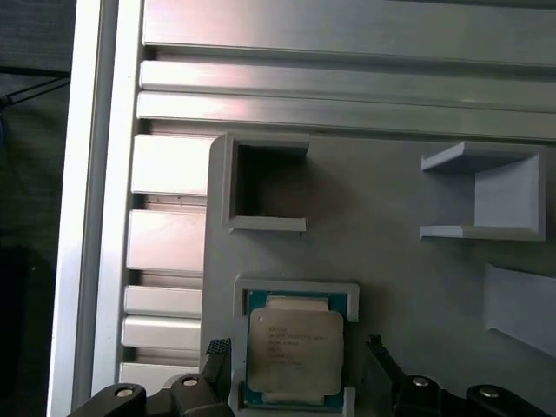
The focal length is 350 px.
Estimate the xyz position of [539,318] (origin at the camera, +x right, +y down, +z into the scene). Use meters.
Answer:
(0.107, 0.043, 0.139)

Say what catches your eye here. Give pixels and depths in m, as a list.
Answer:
- cpu (294,354): 0.155 m

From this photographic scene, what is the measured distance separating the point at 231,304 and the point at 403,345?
0.088 m

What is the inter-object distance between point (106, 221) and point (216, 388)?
0.114 metres

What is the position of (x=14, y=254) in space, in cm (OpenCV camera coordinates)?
(-75.2, 12.0, 97.8)

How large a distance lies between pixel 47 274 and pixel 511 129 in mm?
1194

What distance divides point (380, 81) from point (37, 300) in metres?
1.184

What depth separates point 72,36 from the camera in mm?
1073

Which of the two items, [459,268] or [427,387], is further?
[459,268]

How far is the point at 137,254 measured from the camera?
0.180 meters

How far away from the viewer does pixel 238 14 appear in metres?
0.184

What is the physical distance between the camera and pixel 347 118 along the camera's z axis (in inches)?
7.16

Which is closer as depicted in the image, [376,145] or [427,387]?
[427,387]

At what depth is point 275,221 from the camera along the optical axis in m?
0.135

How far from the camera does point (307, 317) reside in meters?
0.157

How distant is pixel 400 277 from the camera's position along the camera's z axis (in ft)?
0.563

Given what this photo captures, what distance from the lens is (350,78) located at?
0.183 m

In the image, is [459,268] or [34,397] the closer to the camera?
[459,268]
